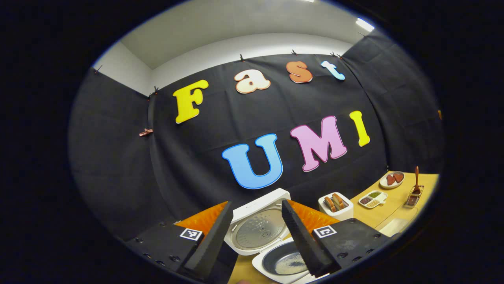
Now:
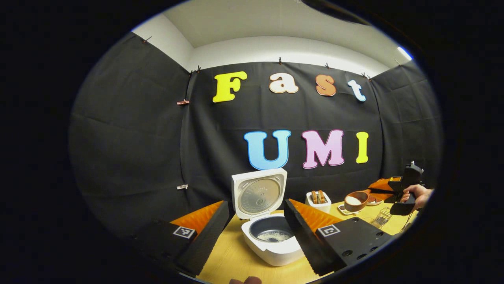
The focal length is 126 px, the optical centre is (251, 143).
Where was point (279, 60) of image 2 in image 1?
[241, 57]
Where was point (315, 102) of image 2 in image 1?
[294, 92]
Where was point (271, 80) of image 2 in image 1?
[236, 81]
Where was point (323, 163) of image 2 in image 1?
[324, 159]
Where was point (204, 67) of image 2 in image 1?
[161, 87]
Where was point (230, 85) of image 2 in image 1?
[192, 99]
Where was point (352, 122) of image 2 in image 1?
[340, 103]
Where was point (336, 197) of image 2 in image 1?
[353, 190]
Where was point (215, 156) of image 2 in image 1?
[198, 185]
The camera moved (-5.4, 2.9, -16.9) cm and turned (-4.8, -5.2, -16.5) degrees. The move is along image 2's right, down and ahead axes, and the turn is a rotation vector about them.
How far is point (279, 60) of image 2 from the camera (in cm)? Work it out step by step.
Match in image 1: (241, 57)
Lens distortion: too large to triangulate
Depth by eye: about 91.6 cm
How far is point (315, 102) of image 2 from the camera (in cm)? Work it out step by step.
Match in image 1: (294, 92)
Lens distortion: too large to triangulate
Depth by eye: about 86.2 cm
